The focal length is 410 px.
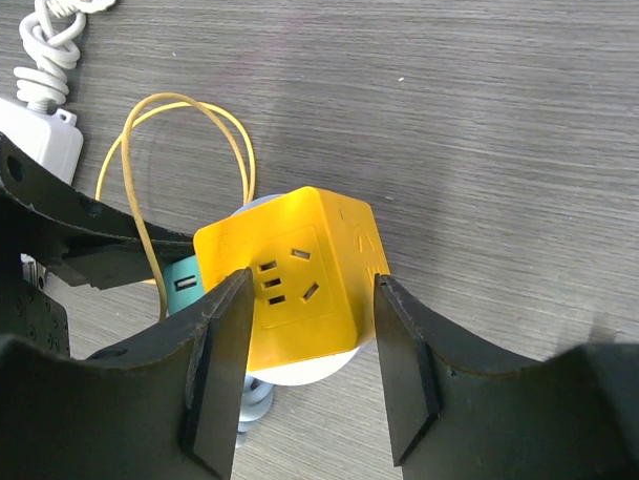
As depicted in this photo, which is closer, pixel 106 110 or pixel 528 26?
pixel 528 26

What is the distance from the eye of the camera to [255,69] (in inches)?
9.85

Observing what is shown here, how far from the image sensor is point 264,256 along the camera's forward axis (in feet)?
0.492

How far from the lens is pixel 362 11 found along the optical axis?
0.226 m

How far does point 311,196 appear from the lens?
5.63 inches

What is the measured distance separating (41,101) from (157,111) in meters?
0.089

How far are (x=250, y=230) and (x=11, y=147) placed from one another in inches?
3.04

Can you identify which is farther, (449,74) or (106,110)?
(106,110)

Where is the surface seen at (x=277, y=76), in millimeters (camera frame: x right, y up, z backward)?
(-25, 98, -245)

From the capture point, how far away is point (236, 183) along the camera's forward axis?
0.845 feet

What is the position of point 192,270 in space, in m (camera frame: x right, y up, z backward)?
(-0.056, -0.013, -0.181)

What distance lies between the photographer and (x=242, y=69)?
0.830ft

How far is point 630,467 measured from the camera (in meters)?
0.031

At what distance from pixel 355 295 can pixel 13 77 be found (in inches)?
13.71

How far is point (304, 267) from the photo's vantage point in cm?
14.4

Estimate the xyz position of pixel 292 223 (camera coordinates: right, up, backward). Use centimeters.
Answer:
(-1.0, 0.6, -14.6)

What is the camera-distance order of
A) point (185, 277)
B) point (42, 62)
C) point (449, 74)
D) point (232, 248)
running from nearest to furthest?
point (232, 248)
point (185, 277)
point (449, 74)
point (42, 62)

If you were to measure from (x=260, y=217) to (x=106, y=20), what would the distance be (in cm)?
24.1

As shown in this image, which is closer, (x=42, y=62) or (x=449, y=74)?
(x=449, y=74)

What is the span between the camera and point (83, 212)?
0.148 m

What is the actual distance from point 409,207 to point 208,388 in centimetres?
15.9

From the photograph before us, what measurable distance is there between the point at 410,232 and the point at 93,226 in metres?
0.150

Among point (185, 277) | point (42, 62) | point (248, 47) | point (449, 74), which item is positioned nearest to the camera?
point (185, 277)
